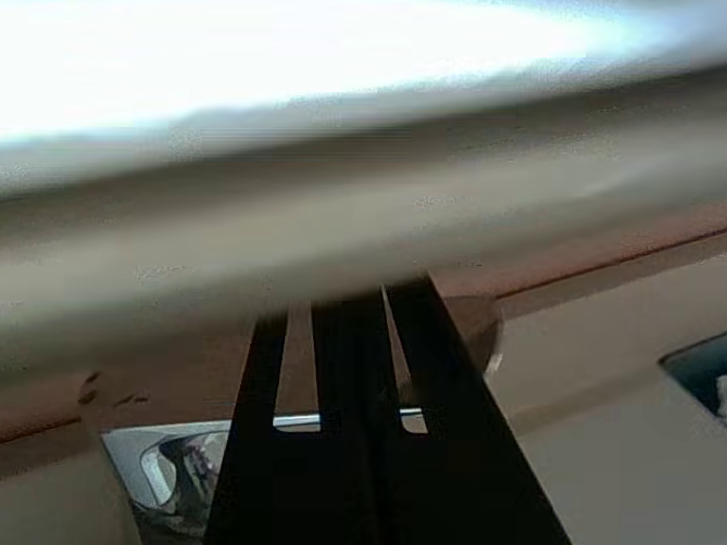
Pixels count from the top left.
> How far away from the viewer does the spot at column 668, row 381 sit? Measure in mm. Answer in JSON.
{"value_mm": 414}
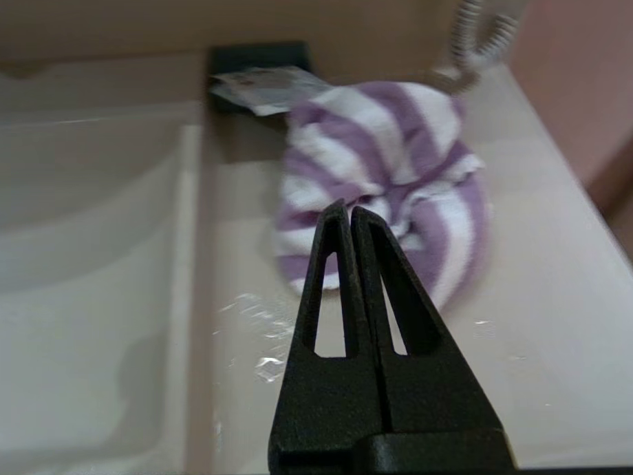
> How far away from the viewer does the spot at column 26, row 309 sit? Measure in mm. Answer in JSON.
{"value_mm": 417}
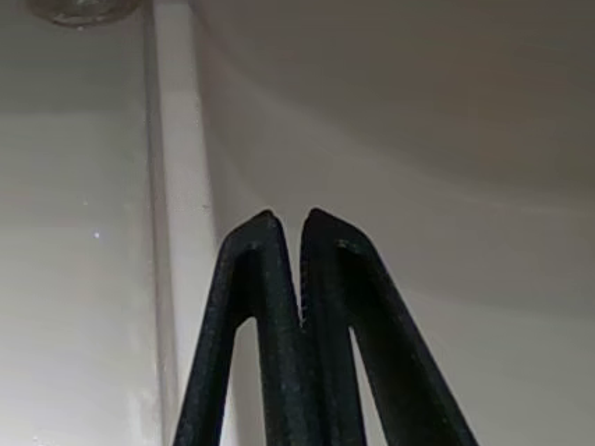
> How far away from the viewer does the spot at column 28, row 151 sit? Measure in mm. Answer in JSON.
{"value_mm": 413}
